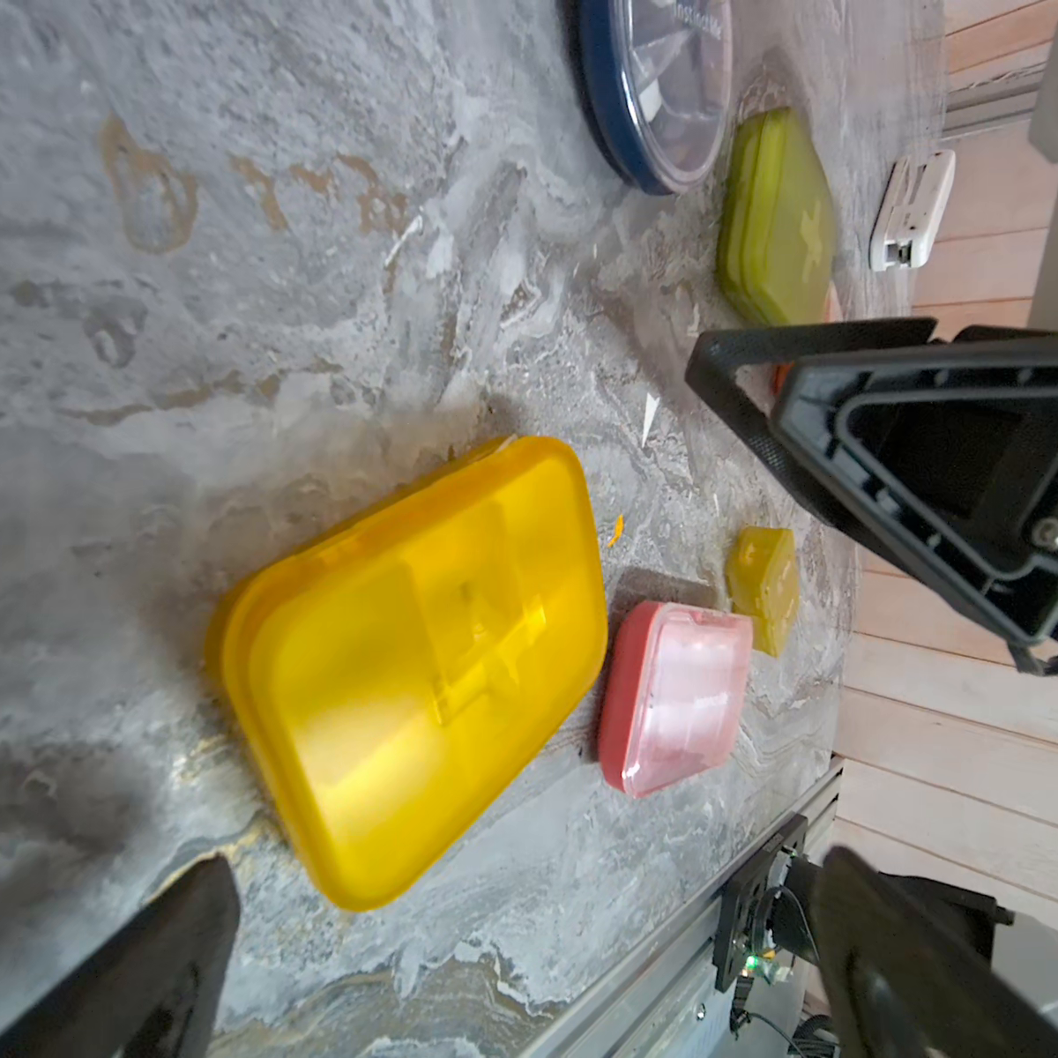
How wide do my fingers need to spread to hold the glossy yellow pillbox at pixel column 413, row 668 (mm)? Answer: About 94 mm.
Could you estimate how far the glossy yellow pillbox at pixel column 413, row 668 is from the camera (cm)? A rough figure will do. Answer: I'd estimate 12 cm.
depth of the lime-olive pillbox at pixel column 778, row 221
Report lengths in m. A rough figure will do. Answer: Maybe 0.24 m.
